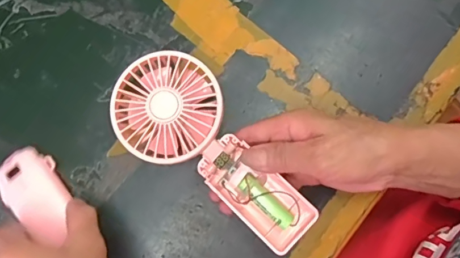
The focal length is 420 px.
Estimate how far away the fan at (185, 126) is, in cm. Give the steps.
Edge pixels: (126, 68), (299, 240)
Real size ≈ 19.3 cm
Apparent size = √((299 − 126)² + (240 − 68)²) = 244 px
Distance from the camera = focal length × real size ÷ apparent size = 420 × 19.3 ÷ 244 = 33.2 cm
